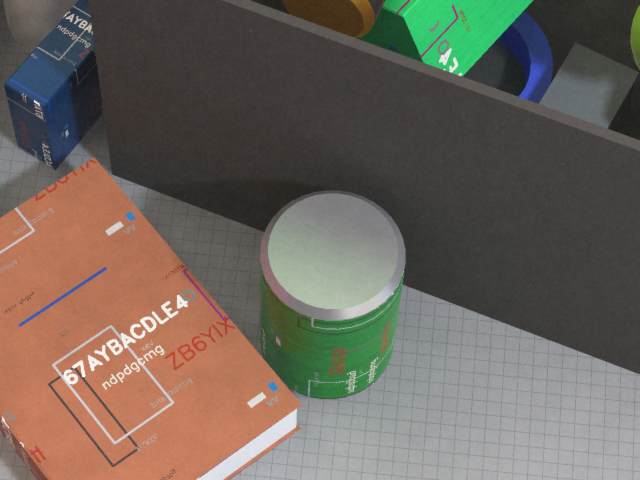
Input: Where along the depth axis is the can seen at (330, 293), counting from the camera (cm)?
Output: The can seen at (330, 293) sits about 100.0 cm away.
Input: Give the 3D distance separating the can seen at (330, 293) and the spot at pixel (355, 34). Give it in cm.
Output: That's roughly 13.8 cm.
Input: Let me know the depth of the spot at pixel (122, 434). Give it in cm.
Output: Its depth is about 104.3 cm.
Input: Estimate how far from the lens the box seen at (57, 90) is. Give it in cm.
Output: The box seen at (57, 90) sits about 109.7 cm away.
Input: How far away from the viewer does the spot at pixel (398, 194) sit (cm)?
Output: The spot at pixel (398, 194) sits about 103.9 cm away.
Input: So how far away from us is the spot at pixel (318, 143) in this picture (cm)?
Output: 102.7 cm, roughly.
Input: Estimate, in the real 3D scene, the distance from the spot at pixel (318, 143) to the box seen at (57, 90). Give it in cm.
Output: About 16.3 cm, straight-line.
